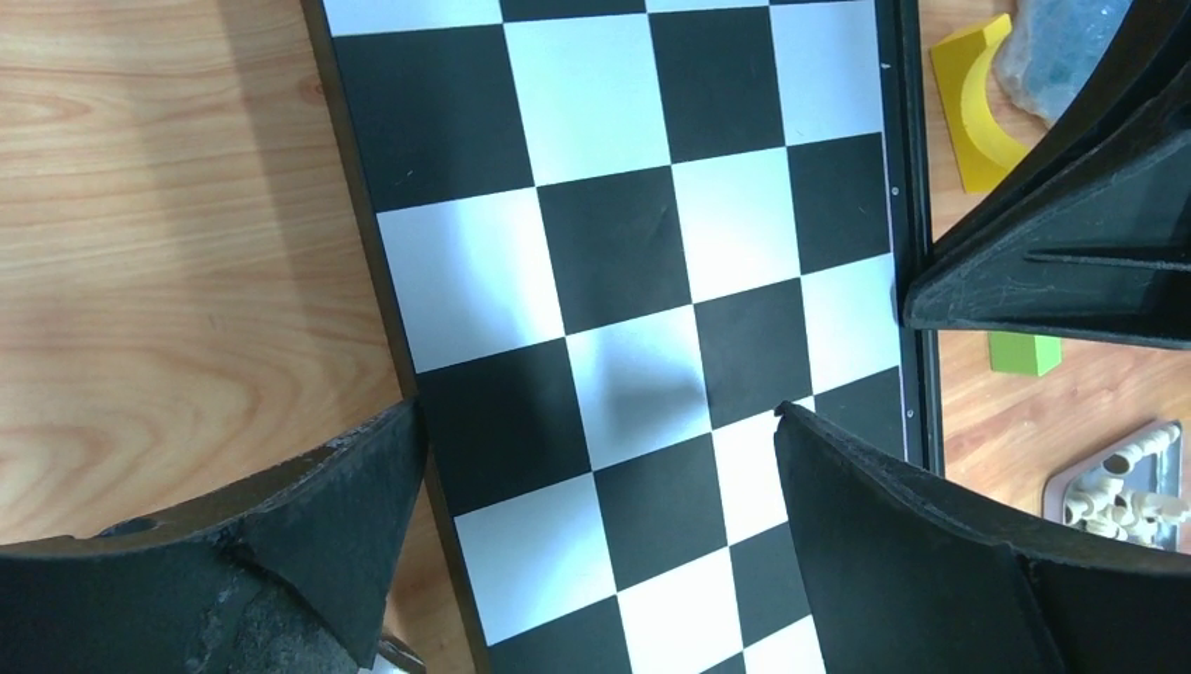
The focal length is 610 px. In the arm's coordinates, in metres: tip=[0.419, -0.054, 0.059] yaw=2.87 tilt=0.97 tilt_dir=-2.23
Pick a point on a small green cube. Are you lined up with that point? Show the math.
Small green cube: at (1027, 354)
Where the gripper would land, going straight down: (594, 412)
Offset right in the image ~ 0.278 m
Offset up in the image ~ 0.010 m
Image right, in the arm's axes = (cos(yaw), sin(yaw)) = (cos(2.87), sin(2.87)) = (-0.963, 0.268)
Image up, in the arm's axes = (-sin(yaw), cos(yaw)) = (-0.268, -0.963)
Move = offset right * image right + offset up * image up = 0.278 * (-0.963, 0.268) + 0.010 * (-0.268, -0.963) = (-0.270, 0.065) m
Goal = tip + move = (0.419, -0.054) + (-0.270, 0.065) = (0.149, 0.011) m
Length of the move = sqrt((-0.270)**2 + 0.065**2) = 0.278 m
Lined up (within 0.02 m)? 0.278 >= 0.02, so no
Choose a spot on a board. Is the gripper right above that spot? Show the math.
Board: at (631, 179)
Where the gripper would land, going straight down: (594, 412)
Offset right in the image ~ 0.006 m
Offset up in the image ~ 0.058 m
Image right, in the arm's axes = (cos(yaw), sin(yaw)) = (cos(2.87), sin(2.87)) = (-0.963, 0.268)
Image up, in the arm's axes = (-sin(yaw), cos(yaw)) = (-0.268, -0.963)
Move = offset right * image right + offset up * image up = 0.006 * (-0.963, 0.268) + 0.058 * (-0.268, -0.963) = (-0.021, -0.054) m
Goal = tip + move = (0.419, -0.054) + (-0.021, -0.054) = (0.398, -0.108) m
Length of the move = sqrt((-0.021)**2 + (-0.054)**2) = 0.058 m
Lined up (within 0.02 m)? 0.058 >= 0.02, so no
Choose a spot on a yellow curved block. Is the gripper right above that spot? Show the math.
Yellow curved block: at (990, 153)
Where the gripper would land, going straight down: (594, 412)
Offset right in the image ~ 0.236 m
Offset up in the image ~ 0.108 m
Image right, in the arm's axes = (cos(yaw), sin(yaw)) = (cos(2.87), sin(2.87)) = (-0.963, 0.268)
Image up, in the arm's axes = (-sin(yaw), cos(yaw)) = (-0.268, -0.963)
Move = offset right * image right + offset up * image up = 0.236 * (-0.963, 0.268) + 0.108 * (-0.268, -0.963) = (-0.256, -0.041) m
Goal = tip + move = (0.419, -0.054) + (-0.256, -0.041) = (0.163, -0.095) m
Length of the move = sqrt((-0.256)**2 + (-0.041)**2) = 0.259 m
Lined up (within 0.02 m)? 0.259 >= 0.02, so no
